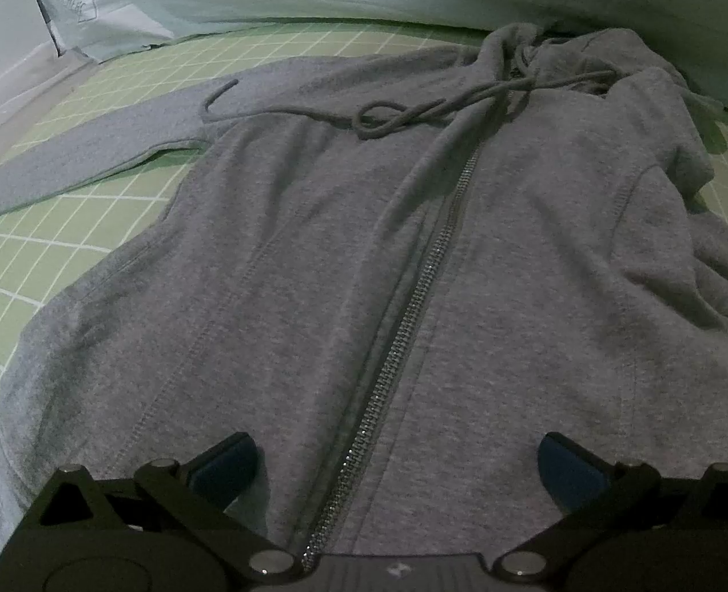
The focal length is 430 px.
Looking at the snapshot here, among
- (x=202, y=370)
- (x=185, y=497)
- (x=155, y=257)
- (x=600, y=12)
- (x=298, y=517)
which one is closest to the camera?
(x=185, y=497)

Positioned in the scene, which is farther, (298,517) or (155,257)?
(155,257)

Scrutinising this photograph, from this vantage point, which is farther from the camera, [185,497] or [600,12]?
[600,12]

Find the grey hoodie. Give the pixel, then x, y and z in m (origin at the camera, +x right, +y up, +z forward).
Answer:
(398, 241), at (0.015, 0.024, 0.186)

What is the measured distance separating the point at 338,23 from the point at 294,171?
29.1 centimetres

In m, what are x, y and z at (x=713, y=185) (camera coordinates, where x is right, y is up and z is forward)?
(0.263, 0.092, 0.241)

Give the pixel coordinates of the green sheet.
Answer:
(26,241)

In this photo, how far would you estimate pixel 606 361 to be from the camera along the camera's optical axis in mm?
146

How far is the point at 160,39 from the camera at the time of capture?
1.506 ft

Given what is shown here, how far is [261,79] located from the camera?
1.084 feet

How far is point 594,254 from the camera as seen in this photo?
0.572ft

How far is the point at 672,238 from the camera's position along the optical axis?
165 mm

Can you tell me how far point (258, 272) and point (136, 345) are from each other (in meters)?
0.064

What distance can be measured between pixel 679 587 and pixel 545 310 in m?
0.132

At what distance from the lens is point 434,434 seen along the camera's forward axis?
137 mm

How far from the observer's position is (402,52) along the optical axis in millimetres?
343

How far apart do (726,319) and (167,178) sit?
1.123 ft

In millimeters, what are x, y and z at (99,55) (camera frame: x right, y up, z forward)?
(-423, 388, 506)

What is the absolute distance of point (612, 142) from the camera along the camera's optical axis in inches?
8.04
